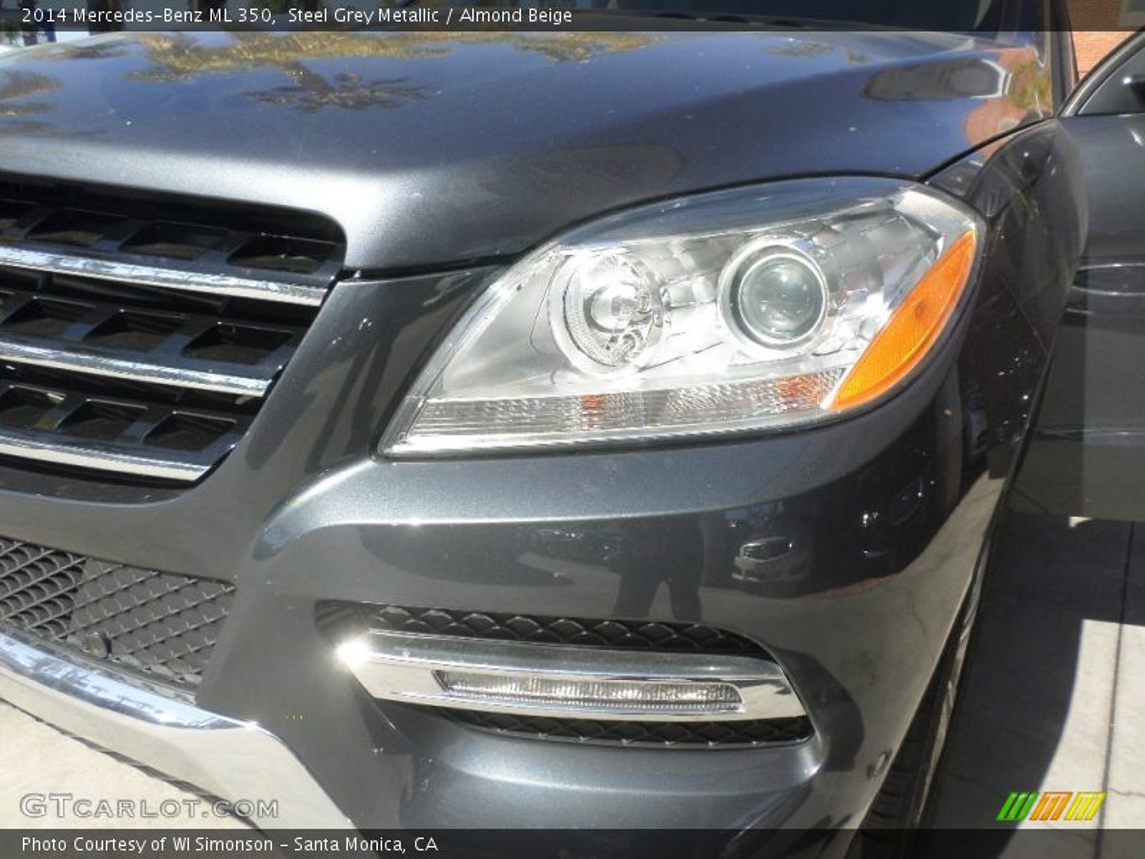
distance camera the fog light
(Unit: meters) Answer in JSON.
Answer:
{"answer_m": 1.55}
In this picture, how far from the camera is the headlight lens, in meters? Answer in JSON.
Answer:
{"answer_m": 1.58}
